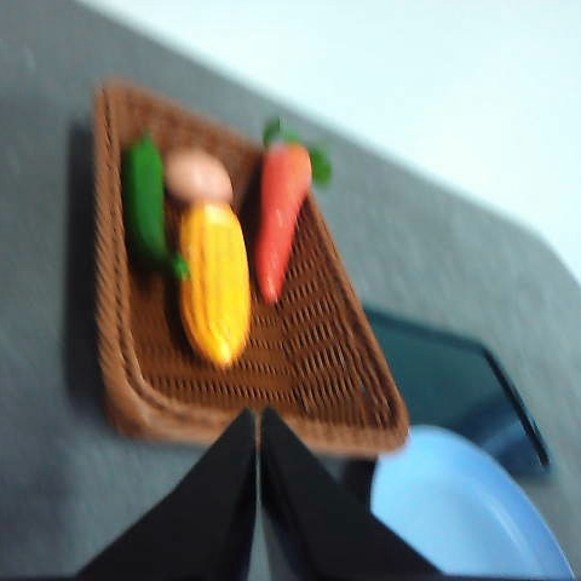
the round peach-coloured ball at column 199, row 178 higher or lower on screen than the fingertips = higher
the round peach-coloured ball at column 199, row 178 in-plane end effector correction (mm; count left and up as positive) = (47, 4)
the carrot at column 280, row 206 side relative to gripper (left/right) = right
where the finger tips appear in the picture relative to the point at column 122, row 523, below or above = above
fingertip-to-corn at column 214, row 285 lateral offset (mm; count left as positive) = 27
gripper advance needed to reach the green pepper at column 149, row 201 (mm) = 268
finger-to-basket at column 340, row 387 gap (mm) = 253
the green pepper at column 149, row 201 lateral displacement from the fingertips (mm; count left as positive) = 75
